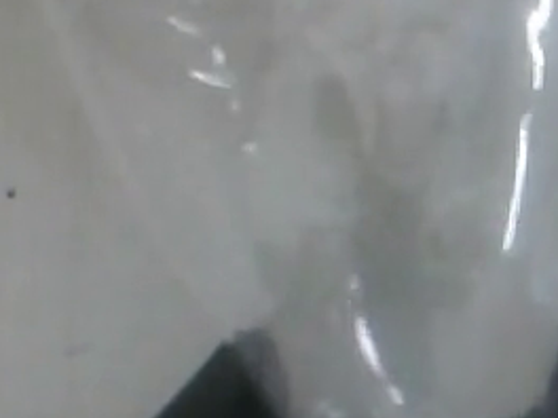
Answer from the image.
Does the point at 381,163 fall at a range of less than 7 inches from the camera?
=> yes
how far is the point at 335,136 from the point at 36,321 in real life
(Unit: inches)
=> about 2.0 inches
Find the depth of the point at 554,30. (Unit: inches)
=> about 5.0 inches
Is the point at 36,321 out past 10 inches from the camera?
=> no
Using depth, how far is the point at 220,15 from the point at 508,70 (inches)?
=> about 1.4 inches
Report the depth value at the point at 220,15. (Unit: inches)
=> about 5.2 inches
